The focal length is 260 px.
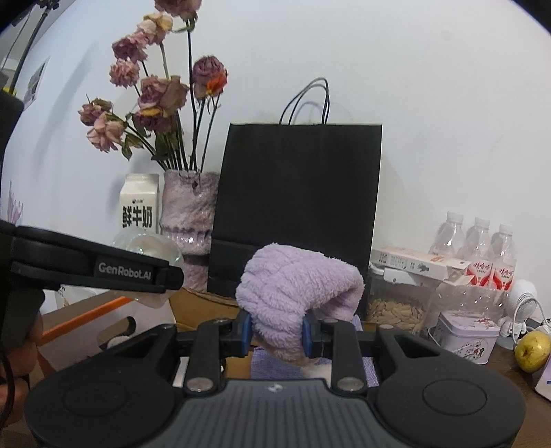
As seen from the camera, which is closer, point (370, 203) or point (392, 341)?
point (392, 341)

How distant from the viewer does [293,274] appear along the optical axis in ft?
0.425

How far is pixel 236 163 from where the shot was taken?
39.2 centimetres

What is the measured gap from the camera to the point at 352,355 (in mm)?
71

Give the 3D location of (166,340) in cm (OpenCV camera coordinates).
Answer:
(-3.7, 3.1, 7.7)

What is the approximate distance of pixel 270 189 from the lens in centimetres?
37.8

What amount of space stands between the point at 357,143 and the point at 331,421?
343 millimetres

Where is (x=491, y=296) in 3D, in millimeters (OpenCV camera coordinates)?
(390, 87, 334)

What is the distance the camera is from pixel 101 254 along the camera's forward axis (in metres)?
0.096

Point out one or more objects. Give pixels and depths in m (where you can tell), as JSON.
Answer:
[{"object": "tin", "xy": [464, 332], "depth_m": 0.282}, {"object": "seed jar", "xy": [395, 303], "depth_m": 0.351}, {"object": "pear", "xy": [531, 346]}, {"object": "fluffy lilac towel", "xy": [295, 286], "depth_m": 0.127}]

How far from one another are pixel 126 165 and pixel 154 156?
28.3 centimetres

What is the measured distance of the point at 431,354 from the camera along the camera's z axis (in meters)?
0.066

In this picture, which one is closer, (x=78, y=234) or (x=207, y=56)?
(x=207, y=56)

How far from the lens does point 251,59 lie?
1.491ft

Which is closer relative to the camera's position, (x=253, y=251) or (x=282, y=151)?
(x=282, y=151)

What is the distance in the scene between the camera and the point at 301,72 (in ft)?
1.412

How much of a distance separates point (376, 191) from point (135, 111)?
2.203 feet

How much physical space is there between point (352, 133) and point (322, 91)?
0.599 feet
